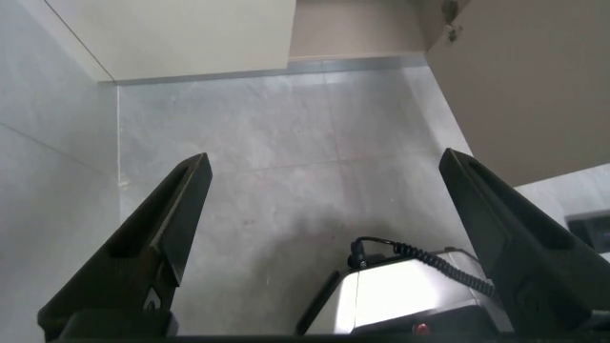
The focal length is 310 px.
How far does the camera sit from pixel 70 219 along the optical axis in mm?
529

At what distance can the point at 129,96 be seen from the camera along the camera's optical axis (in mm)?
774

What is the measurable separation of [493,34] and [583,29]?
0.534 feet

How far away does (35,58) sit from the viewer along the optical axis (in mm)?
467

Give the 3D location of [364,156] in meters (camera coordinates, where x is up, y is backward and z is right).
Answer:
(0.049, -0.838, 0.163)

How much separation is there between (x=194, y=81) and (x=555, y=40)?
0.762 meters

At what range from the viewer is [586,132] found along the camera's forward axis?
0.501 m

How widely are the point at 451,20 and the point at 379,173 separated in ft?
1.299

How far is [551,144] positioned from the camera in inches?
22.12

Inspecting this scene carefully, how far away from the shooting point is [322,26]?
0.769m

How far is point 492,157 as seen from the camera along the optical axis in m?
0.699

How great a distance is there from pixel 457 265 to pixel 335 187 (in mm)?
343

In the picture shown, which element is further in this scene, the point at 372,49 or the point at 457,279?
the point at 372,49

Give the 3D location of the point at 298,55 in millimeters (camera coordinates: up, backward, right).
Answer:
(285, -745, -12)

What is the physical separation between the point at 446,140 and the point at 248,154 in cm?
55.8

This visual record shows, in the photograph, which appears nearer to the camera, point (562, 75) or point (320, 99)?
point (562, 75)

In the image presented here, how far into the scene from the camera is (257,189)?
2.544ft

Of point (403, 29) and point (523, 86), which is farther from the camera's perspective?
point (403, 29)

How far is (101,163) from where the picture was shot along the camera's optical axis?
650 mm

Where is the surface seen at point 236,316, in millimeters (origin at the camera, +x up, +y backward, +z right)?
(-324, -707, -153)

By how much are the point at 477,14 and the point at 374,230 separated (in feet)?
1.733
